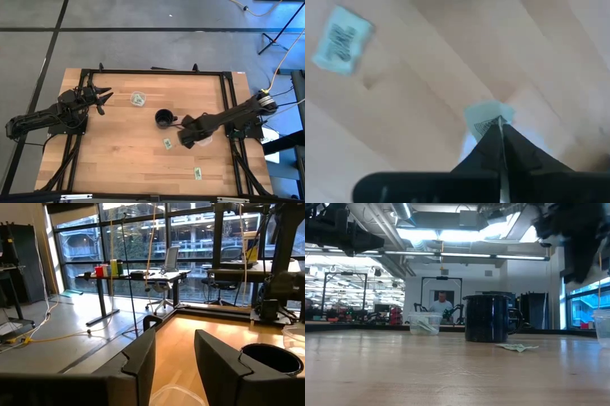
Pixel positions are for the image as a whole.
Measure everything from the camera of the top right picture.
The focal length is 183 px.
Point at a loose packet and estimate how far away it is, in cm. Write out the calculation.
Position in the image: (342, 40)
Endpoints: (328, 70), (356, 13)
Span in pixels = √((356 − 328)² + (70 − 13)²) = 64 px
Real span ≈ 6.2 cm
Depth = focal length × real span ÷ span in pixels = 183 × 6.2 ÷ 64 = 17.7 cm
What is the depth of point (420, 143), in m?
0.210
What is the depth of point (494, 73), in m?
0.209
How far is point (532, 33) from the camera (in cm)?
20.9
